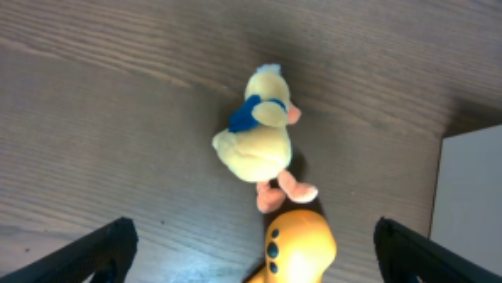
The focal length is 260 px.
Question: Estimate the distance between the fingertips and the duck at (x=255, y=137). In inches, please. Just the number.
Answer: 5.6

